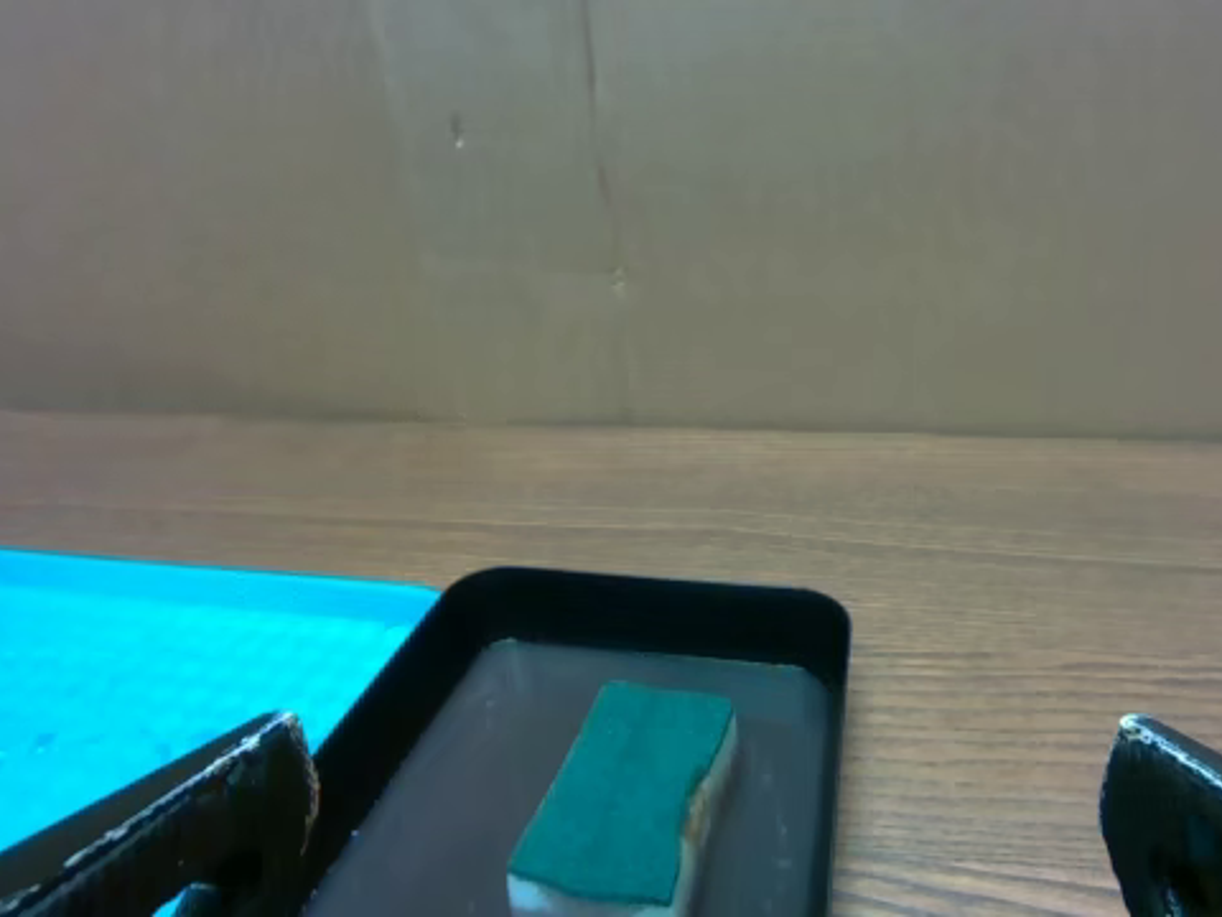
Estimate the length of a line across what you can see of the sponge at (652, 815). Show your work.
True span ≈ 5.6 cm
Endpoints: (553, 785), (709, 833)
Span in pixels = √((709 − 553)² + (833 − 785)²) = 163 px
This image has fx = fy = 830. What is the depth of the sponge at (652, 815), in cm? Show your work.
Depth = focal length × true span / span in pixels = 830 × 5.6 / 163 = 28.5 cm
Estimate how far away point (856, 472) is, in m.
0.570
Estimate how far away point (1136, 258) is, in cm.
54.5
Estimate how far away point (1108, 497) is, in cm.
51.9
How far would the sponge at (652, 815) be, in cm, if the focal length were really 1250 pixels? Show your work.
Depth = focal length × true span / span in pixels = 1250 × 5.6 / 163 = 42.9 cm
